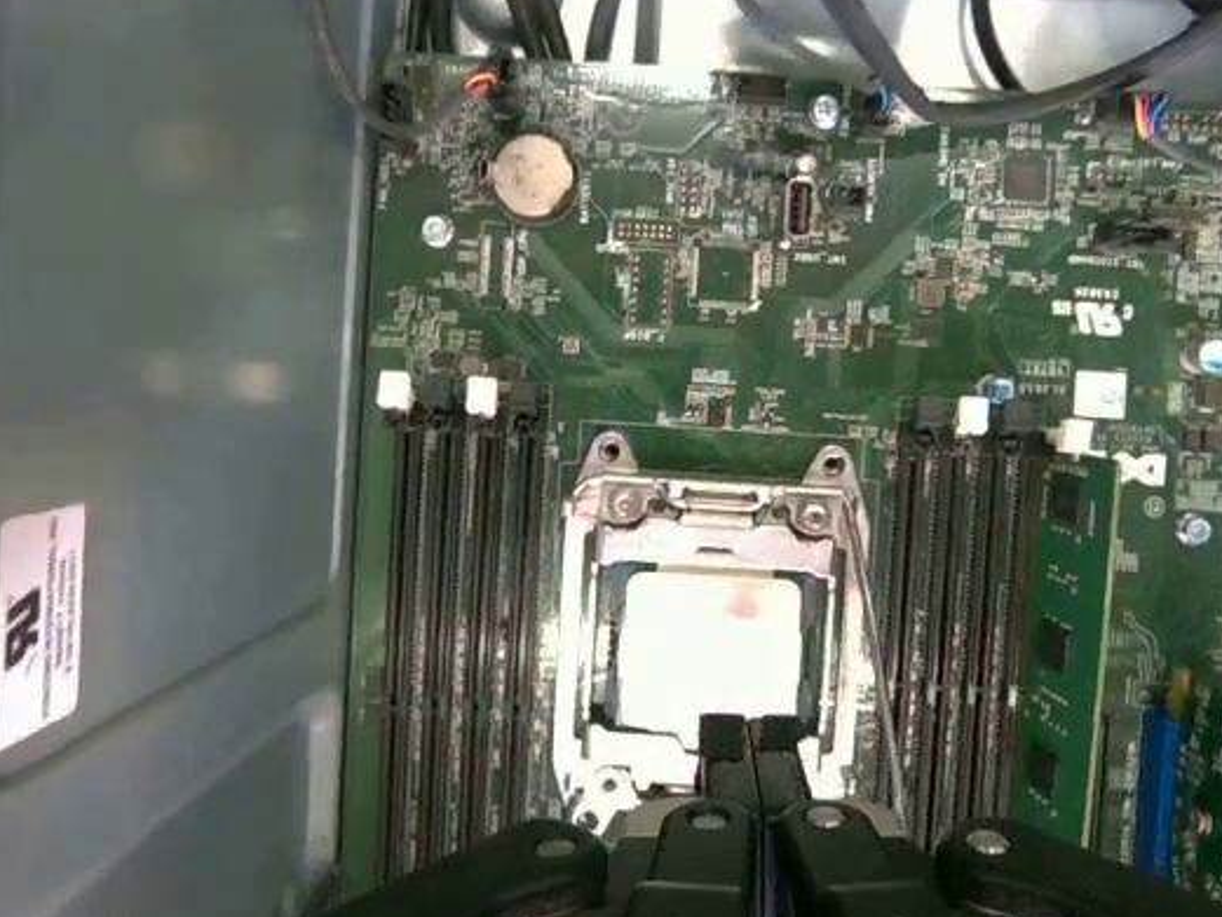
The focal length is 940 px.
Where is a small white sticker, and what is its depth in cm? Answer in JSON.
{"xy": [38, 559], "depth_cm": 12.2}
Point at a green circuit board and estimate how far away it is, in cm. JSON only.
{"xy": [1040, 256], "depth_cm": 23.3}
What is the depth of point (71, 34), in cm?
11.8
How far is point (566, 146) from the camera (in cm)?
22.8
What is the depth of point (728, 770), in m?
0.138
